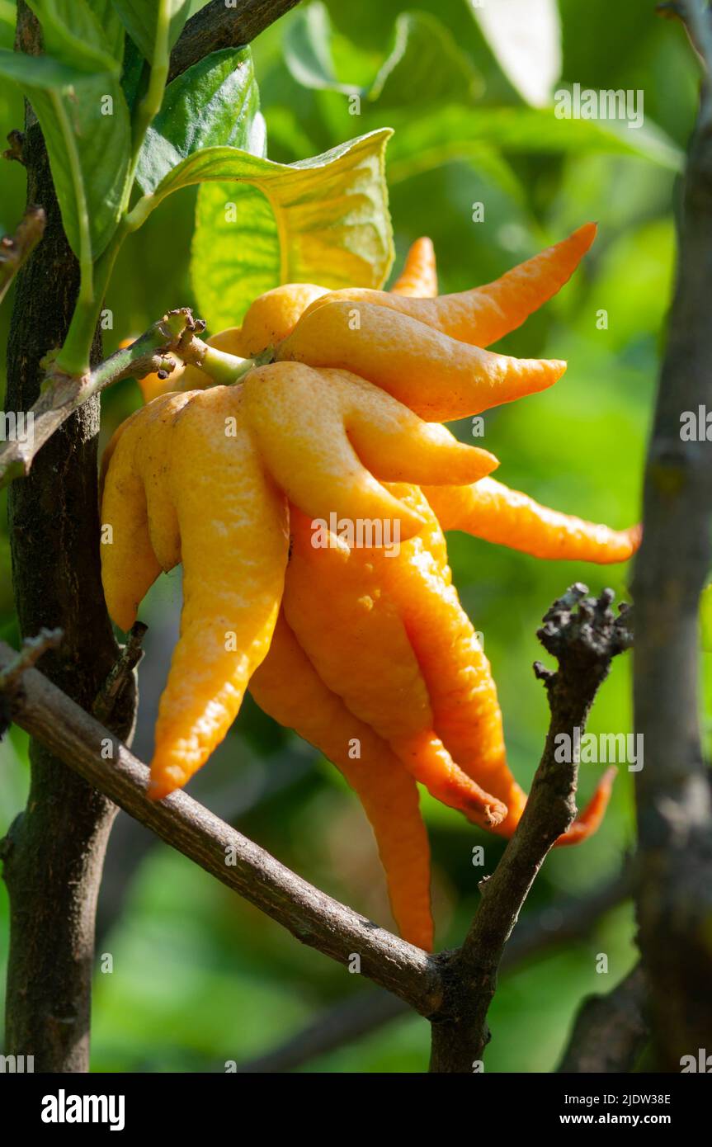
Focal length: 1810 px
- true distance the finger-like fruit segment at <218, 579> to the yellow-green leaf at <287, 223>: 13.9 cm
- the green stem at <90, 312> real width: 0.5 cm
- the finger-like fruit segment at <218, 579> max extent: 8.4 cm
- real length of the twig at <537, 823>: 11.0 cm
- the finger-like fruit segment at <218, 579> depth from viewpoint: 37.8 cm
- the yellow-green leaf at <287, 223> vs the twig at <537, 823> nearer camera: the twig
